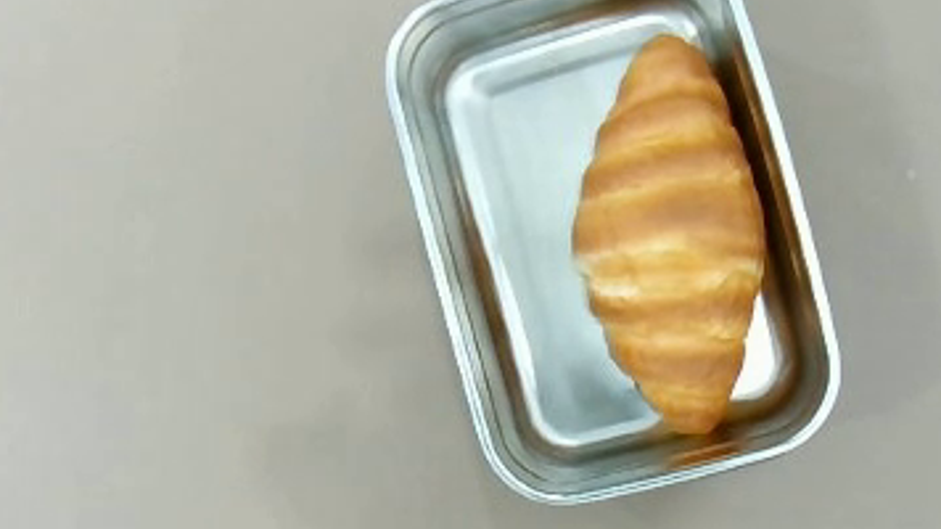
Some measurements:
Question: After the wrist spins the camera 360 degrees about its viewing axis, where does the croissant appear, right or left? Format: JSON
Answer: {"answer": "right"}

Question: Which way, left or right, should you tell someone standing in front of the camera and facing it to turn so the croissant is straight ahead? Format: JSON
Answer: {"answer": "left"}

